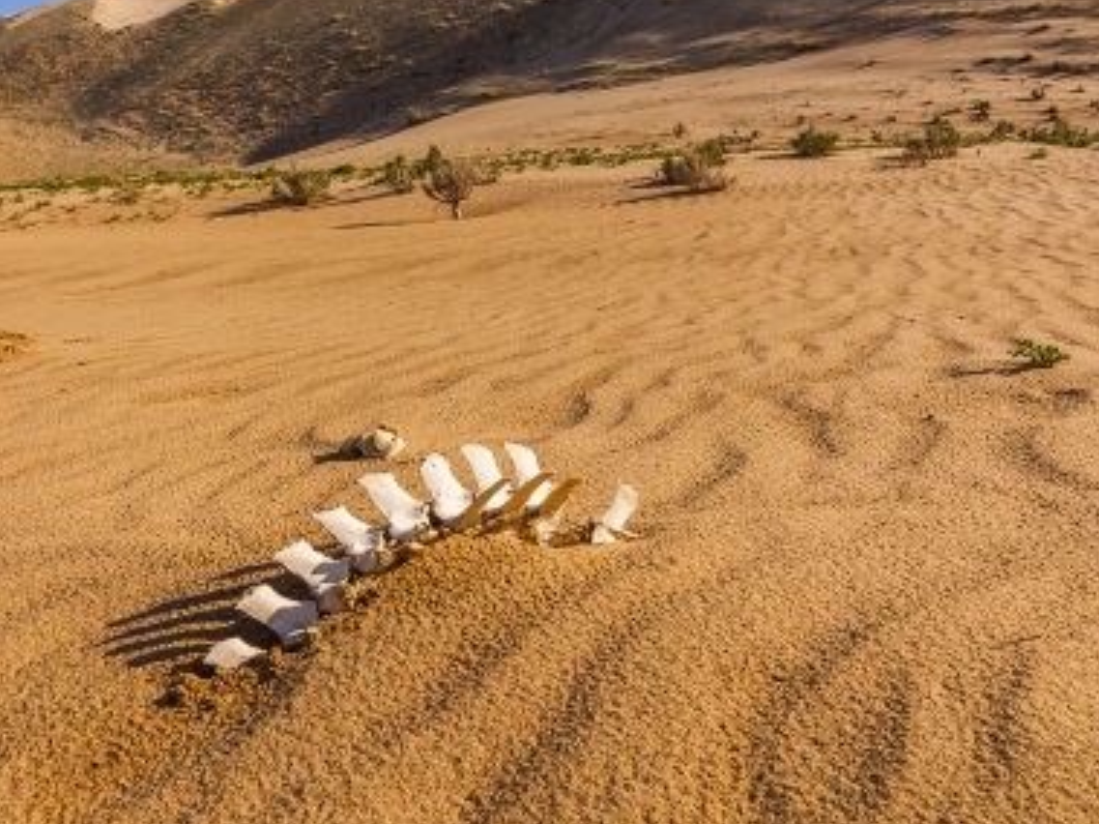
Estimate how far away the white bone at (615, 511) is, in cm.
203.9
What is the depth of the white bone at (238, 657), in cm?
164.5
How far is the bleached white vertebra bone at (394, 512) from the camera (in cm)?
188.1
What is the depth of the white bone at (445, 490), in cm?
198.3
